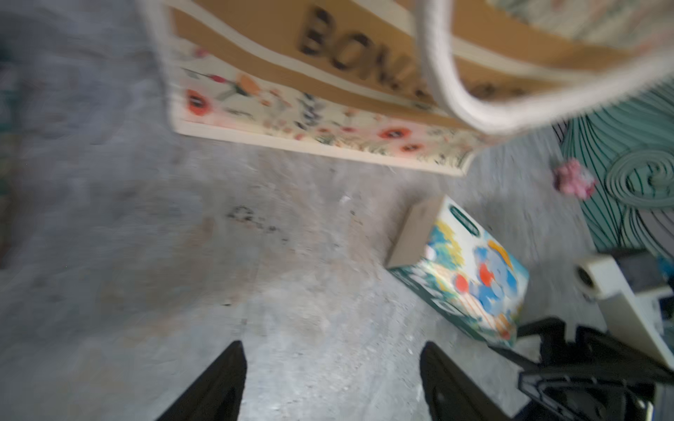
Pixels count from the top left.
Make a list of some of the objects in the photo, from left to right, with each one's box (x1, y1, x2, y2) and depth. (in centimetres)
colorful cardboard box: [386, 196, 529, 346]; 23.2 cm
pink plush toy: [554, 158, 597, 200]; 43.9 cm

